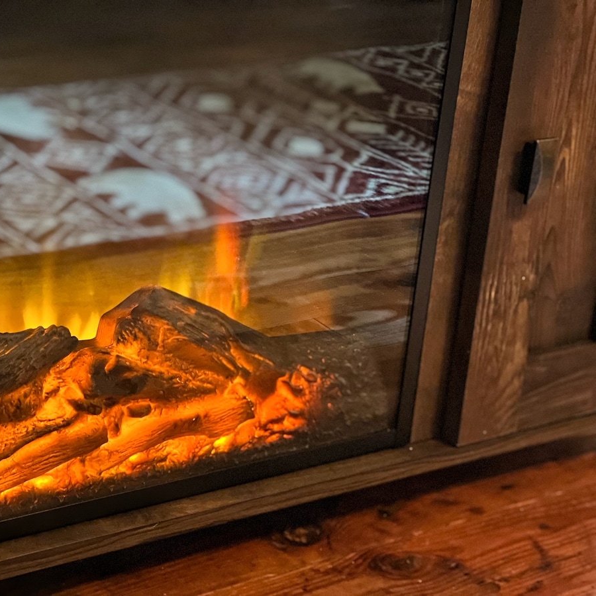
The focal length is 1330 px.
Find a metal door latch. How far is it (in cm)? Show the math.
Position in the image: (537, 167)
Edges: (528, 202), (545, 138)
Apparent span = √((545 - 528)² + (202 - 138)²) = 66 px
Actual span ≈ 5.3 cm
Distance = focal length · actual span / apparent span = 1330 · 5.3 / 66 = 106.8 cm
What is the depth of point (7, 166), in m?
0.969
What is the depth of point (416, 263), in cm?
109.9
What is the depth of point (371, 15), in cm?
102.0
